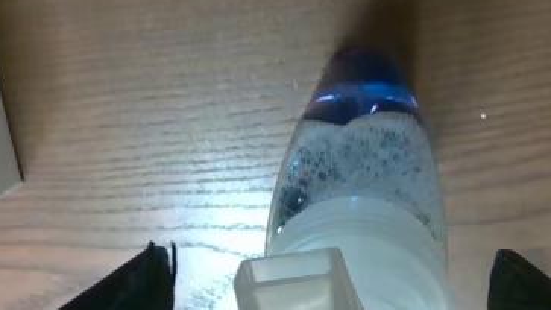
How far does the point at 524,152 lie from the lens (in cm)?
21.0

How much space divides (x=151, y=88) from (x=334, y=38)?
87 millimetres

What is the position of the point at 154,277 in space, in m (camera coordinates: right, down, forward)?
(-0.021, 0.021, 0.092)

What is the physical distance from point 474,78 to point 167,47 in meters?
0.136

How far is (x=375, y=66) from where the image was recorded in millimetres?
184

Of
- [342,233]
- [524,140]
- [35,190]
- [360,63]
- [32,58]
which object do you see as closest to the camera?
[342,233]

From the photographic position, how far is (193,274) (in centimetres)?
25.9

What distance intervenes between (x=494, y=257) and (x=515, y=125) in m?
0.065

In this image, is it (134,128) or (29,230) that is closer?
(134,128)

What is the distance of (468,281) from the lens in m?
0.235

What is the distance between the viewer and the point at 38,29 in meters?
0.230

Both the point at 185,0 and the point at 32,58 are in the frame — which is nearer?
the point at 185,0

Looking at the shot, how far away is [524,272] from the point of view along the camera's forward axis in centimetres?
8.1

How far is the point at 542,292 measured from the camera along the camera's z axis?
7.5 centimetres

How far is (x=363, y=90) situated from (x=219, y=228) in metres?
0.129

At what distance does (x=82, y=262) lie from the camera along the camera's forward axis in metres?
0.268

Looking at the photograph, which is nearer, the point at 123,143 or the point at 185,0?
the point at 185,0

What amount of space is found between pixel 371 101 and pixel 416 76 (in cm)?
8.4

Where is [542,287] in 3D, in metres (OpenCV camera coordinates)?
(0.042, 0.021, 0.076)

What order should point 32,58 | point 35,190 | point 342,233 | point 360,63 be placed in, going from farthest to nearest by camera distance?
1. point 35,190
2. point 32,58
3. point 360,63
4. point 342,233

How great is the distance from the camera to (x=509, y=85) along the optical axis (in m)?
0.202

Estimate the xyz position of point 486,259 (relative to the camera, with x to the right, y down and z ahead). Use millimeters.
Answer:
(101, 49, 230)

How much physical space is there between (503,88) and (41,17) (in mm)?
208
